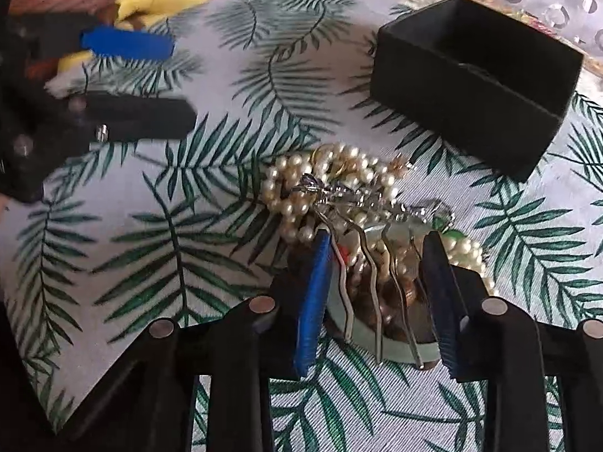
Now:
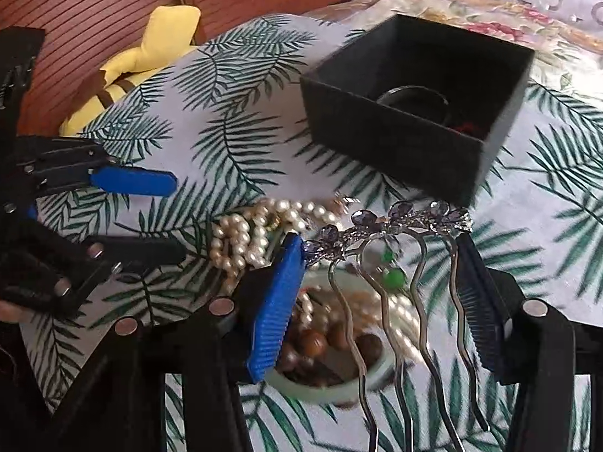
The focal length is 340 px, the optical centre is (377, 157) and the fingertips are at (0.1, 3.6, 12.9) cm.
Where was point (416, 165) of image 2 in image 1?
[484, 133]
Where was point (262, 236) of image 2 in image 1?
[324, 183]
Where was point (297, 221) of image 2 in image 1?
[365, 171]
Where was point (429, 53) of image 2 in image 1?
[483, 37]
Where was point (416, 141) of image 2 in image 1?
[491, 109]
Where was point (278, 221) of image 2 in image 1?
[342, 169]
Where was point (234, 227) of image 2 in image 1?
[292, 169]
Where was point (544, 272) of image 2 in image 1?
[587, 249]
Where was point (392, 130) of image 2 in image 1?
[468, 95]
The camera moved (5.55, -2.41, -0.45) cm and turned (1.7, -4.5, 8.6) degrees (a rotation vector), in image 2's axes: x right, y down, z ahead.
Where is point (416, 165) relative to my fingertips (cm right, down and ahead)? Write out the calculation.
Same point in image 1: (484, 133)
Lens distortion: small
Corrected for the turn = (484, 133) rotated by (-1.7, 4.5, -8.6) degrees = (510, 124)
Disparity in x = 510 − 416 = 94 px
Pixels from centre = 510 − 377 = 133 px
Depth = (focal length × move right − pixels from centre × move ahead) / disparity = (340 × 5.55 − 133 × (-0.45)) / 94 = (1887 − (-59.85)) / 94 = 1946.85 / 94 = 20.7 cm
Right of the camera = (x − centre x) × depth / focal length = (416 − 377) × 20.7 / 340 = 2.4 cm
Down from the camera = (y − centre y) × depth / focal length = (165 − 157) × 20.7 / 340 = 0.5 cm
From the fingertips = (right, down, depth) − fingertips = (2.4, 0.5, 20.7) − (0.1, 3.6, 12.9) = (2.3, -3.1, 7.8) cm
Between the fingers? no
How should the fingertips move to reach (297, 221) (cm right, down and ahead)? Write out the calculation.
Same point in image 1: (365, 171)
Lens distortion: small
Corrected for the turn = (365, 171) rotated by (-1.7, 4.5, -8.6) degrees = (395, 181)
Disparity in x = 395 − 297 = 98 px
Pixels from centre = 395 − 377 = 18 px
Depth = (focal length × move right − pixels from centre × move ahead) / disparity = (340 × 5.55 − 18 × (-0.45)) / 98 = (1887 − (-8.1)) / 98 = 1895.1 / 98 = 19.3 cm
Right of the camera ≈ -4.7 cm
Down from the camera ≈ 3.8 cm
From the fingertips = (right, down, depth) − fingertips = (-4.7, 3.8, 19.3) − (0.1, 3.6, 12.9) = (-4.8, 0.2, 6.4) cm
Between the fingers? no
